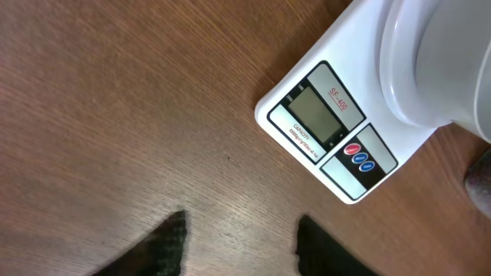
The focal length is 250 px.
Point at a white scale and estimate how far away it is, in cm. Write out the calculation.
Pixel: (327, 110)
Opposite edges: (303, 164), (418, 41)
Size in the image = sqrt((418 - 303)^2 + (164 - 41)^2) = 168 px
Real size: about 11.7 cm
Depth = focal length * real size / size in the image = 250 * 11.7 / 168 = 17.4 cm
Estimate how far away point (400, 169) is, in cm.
27.6
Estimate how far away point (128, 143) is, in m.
0.165
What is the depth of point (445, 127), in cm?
27.6
